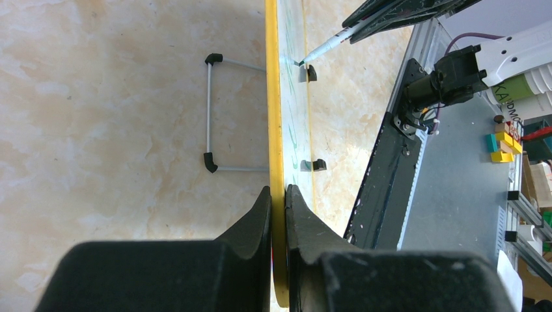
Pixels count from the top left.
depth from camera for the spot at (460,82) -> 48.0 cm
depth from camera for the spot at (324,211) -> 43.5 cm
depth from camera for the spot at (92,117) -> 29.2 cm
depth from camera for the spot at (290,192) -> 13.3 cm
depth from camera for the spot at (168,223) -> 31.3 cm
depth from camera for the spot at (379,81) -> 57.0 cm
